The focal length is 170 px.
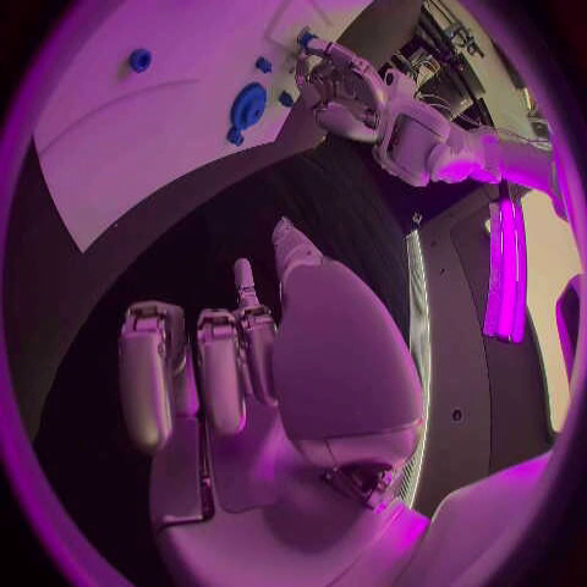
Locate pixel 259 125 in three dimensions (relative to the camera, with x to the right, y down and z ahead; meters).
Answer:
(-0.051, -0.244, 0.239)

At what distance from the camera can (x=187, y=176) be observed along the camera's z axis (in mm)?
208

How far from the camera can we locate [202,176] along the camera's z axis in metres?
0.240

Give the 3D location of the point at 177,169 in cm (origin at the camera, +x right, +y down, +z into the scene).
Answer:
(-14.6, -13.1, 16.7)

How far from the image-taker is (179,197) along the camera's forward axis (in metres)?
0.221

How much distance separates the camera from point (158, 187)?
0.514 ft

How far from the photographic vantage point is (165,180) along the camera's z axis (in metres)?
0.160

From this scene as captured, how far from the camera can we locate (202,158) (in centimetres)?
19.3

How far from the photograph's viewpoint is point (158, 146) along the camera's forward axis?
0.117 m

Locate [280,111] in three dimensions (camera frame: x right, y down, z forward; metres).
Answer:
(-0.014, -0.284, 0.250)

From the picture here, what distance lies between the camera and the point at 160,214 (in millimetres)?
205

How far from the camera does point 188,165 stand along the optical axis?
0.592 ft
